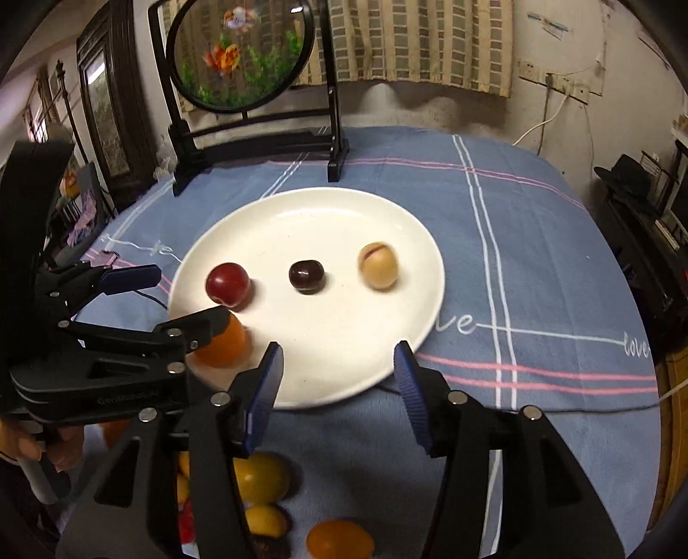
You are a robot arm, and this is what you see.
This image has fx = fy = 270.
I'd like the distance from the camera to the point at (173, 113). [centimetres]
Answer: ~38.5 centimetres
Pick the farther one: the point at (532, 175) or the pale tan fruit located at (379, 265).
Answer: the point at (532, 175)
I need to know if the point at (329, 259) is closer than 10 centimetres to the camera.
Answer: no
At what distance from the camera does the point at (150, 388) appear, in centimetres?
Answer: ~7.6 centimetres
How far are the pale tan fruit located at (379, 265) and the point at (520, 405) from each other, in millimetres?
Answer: ~160 millimetres
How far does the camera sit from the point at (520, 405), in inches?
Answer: ~5.7 inches
